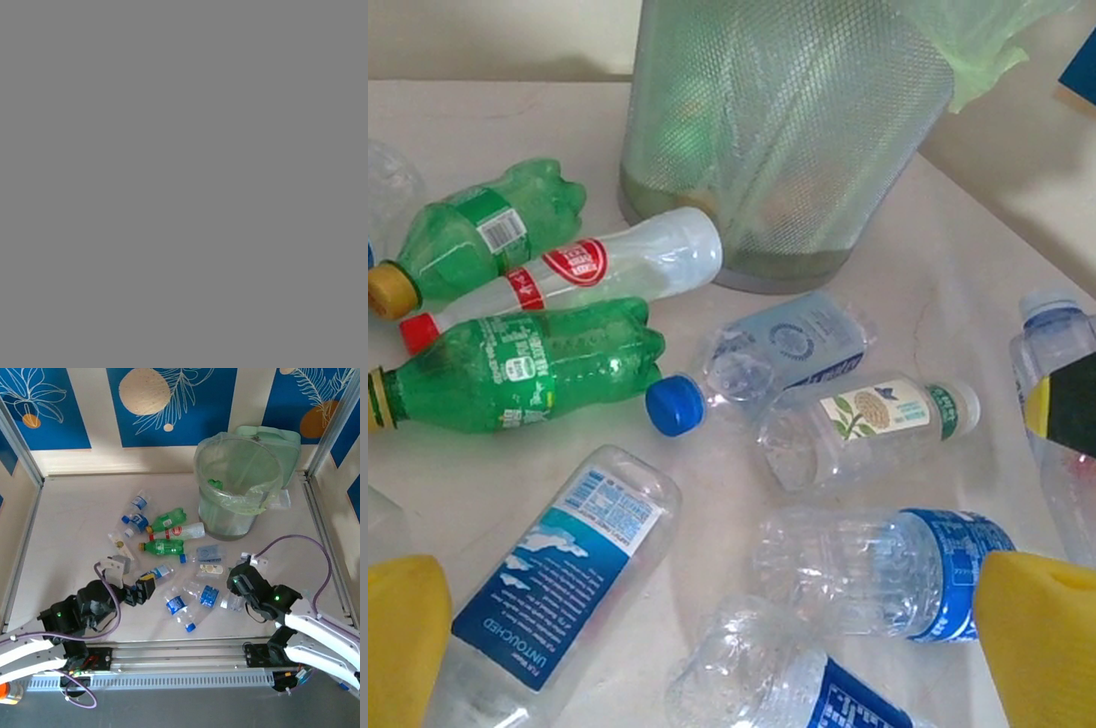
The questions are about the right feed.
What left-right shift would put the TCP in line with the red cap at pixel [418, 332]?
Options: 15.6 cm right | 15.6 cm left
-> 15.6 cm left
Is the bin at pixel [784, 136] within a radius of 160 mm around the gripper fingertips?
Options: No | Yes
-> No
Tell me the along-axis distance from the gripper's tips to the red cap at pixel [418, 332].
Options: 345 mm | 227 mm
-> 227 mm
